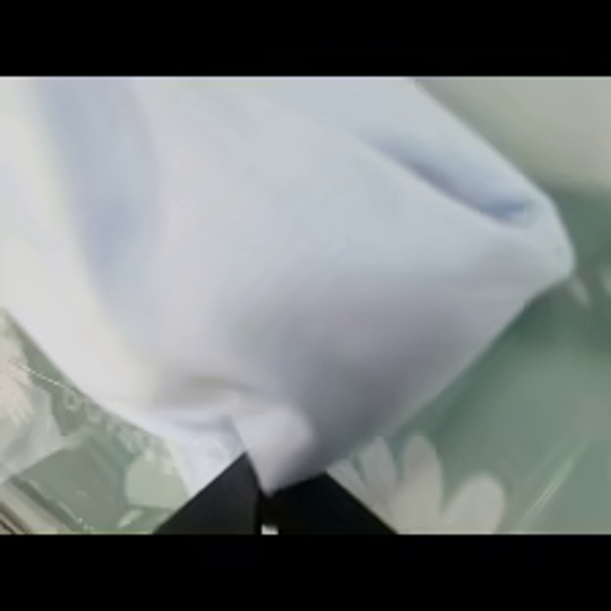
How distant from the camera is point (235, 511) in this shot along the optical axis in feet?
0.467

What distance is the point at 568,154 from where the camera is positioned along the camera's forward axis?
12.3cm

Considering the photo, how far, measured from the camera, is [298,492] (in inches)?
6.09

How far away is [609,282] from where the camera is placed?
132mm

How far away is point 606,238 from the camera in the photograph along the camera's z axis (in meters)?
0.127

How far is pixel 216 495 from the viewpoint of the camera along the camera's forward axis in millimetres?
148

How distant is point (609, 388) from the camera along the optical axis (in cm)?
14.3
